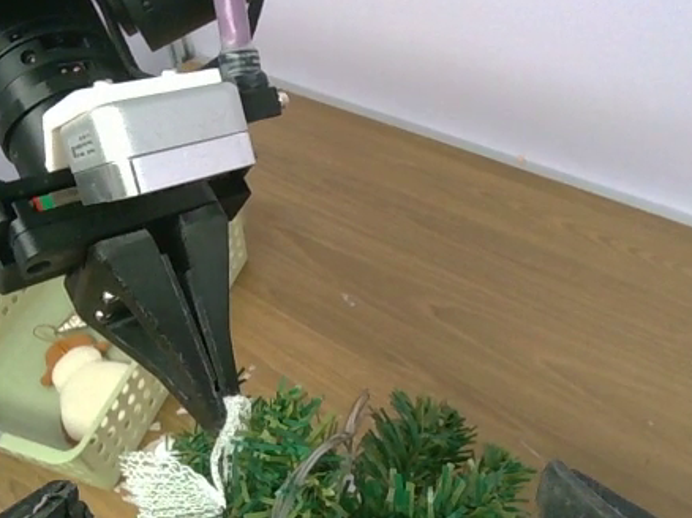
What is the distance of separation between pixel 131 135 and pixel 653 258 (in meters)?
0.576

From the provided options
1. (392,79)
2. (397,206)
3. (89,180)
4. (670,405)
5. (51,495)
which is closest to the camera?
(51,495)

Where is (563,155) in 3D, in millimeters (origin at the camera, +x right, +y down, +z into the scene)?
(241, -115, 711)

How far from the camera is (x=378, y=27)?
74.2 cm

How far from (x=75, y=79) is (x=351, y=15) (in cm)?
58.1

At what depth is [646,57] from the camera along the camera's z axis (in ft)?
1.942

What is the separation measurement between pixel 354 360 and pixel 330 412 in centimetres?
5.6

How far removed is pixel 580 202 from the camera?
667 mm

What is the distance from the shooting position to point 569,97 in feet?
2.167

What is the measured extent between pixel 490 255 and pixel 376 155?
0.198 m

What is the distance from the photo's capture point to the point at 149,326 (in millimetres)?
209

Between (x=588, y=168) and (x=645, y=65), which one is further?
(x=588, y=168)

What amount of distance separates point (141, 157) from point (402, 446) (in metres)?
0.197

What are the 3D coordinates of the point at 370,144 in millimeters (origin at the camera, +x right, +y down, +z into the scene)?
(28, -137, 757)

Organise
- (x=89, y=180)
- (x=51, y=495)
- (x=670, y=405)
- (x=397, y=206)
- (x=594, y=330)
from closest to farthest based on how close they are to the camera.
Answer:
(x=51, y=495), (x=89, y=180), (x=670, y=405), (x=594, y=330), (x=397, y=206)

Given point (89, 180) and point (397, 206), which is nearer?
point (89, 180)

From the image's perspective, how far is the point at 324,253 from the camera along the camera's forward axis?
2.086ft

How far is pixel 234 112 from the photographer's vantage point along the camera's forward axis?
16.8cm

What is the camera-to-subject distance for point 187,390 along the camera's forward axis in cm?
22.1

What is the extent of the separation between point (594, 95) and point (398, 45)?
8.98 inches

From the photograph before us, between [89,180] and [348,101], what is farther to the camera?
[348,101]

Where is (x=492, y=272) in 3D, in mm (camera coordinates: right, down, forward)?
(140, 14, 607)

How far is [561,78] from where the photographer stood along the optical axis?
65.3cm
